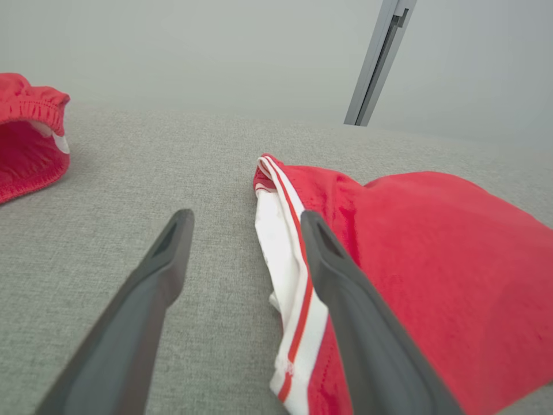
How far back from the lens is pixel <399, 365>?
6.1 cm
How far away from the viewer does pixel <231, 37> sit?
57.3 cm
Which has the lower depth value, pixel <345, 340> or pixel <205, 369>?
pixel <345, 340>
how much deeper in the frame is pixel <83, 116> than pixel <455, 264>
14.1 cm
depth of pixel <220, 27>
56.0 cm
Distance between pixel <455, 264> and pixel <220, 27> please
60.1 cm
